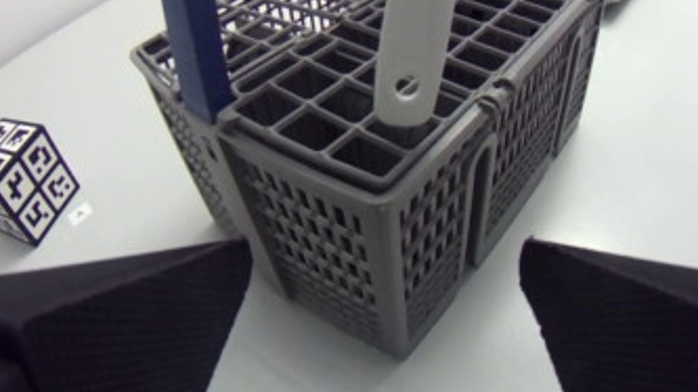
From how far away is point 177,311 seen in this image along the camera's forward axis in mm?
75

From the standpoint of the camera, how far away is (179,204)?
0.959 feet

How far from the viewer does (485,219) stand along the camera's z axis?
0.204m

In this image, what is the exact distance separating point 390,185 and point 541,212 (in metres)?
0.166

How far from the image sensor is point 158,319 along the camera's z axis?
6.9 centimetres

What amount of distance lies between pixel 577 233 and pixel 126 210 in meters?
0.278

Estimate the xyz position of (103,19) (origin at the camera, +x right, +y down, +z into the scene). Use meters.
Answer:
(-0.317, -0.211, 0.517)

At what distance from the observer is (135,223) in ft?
0.937

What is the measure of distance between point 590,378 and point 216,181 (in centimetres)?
14.9

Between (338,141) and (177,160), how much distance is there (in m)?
0.227

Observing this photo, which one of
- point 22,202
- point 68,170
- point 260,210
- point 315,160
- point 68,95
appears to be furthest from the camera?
point 68,95

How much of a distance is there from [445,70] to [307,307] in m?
0.133

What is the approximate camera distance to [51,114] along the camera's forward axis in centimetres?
38.7

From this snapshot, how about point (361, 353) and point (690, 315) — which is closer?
point (690, 315)

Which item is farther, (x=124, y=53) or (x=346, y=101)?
(x=124, y=53)

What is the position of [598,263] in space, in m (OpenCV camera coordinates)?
(0.045, 0.013, 0.077)

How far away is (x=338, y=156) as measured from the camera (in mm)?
130

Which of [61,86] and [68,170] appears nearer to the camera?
[68,170]

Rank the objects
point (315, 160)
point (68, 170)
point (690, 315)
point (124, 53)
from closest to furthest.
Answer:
1. point (690, 315)
2. point (315, 160)
3. point (68, 170)
4. point (124, 53)

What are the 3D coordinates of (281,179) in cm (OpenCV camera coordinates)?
(-2.0, -0.5, 13.7)

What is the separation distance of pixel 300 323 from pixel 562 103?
6.95 inches

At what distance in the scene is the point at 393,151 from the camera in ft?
0.417

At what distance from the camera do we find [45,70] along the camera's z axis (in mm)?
451
